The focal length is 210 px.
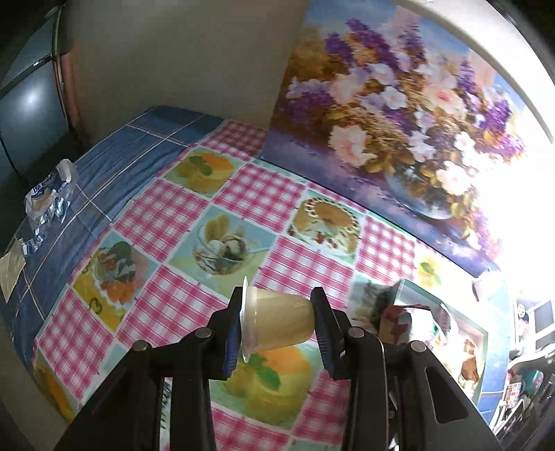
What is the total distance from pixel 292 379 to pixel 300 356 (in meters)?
0.031

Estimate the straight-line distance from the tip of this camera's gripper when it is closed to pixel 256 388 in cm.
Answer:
15.2

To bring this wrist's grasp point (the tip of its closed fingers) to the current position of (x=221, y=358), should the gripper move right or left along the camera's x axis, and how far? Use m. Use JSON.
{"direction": "left", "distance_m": 0.020}

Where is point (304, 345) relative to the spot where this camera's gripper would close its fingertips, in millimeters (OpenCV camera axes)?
(33, 94, 104)

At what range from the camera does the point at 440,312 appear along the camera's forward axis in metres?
0.259

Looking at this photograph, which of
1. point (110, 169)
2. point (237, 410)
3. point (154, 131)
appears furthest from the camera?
point (154, 131)

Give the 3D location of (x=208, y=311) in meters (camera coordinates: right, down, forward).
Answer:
(-0.082, 0.088, 0.238)

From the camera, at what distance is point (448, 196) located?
0.960 feet

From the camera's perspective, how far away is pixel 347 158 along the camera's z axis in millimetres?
340

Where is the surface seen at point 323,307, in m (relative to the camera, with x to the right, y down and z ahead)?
(0.023, 0.034, 0.098)

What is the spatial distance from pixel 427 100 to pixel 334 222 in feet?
0.895

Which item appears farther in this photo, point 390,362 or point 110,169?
point 110,169

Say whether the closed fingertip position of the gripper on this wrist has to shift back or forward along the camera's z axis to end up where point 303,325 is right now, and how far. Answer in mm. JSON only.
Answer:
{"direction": "back", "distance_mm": 30}

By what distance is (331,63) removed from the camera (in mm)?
249

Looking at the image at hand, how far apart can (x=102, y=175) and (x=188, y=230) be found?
0.890ft

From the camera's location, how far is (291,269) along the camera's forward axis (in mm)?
288

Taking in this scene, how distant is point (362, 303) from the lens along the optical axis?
0.904 feet

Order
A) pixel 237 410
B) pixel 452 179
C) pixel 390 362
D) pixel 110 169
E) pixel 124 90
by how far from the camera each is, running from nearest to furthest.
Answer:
pixel 390 362, pixel 237 410, pixel 452 179, pixel 110 169, pixel 124 90

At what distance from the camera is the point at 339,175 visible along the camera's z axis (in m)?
0.364

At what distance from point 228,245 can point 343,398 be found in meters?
0.258

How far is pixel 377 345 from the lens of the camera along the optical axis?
0.221 ft

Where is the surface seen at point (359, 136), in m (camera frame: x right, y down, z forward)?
(0.138, -0.172, 0.309)

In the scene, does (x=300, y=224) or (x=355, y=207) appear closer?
(x=300, y=224)

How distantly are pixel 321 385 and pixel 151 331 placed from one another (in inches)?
8.47

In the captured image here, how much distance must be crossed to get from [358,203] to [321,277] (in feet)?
0.582

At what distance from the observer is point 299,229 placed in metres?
0.324

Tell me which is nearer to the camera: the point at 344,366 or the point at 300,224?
the point at 344,366
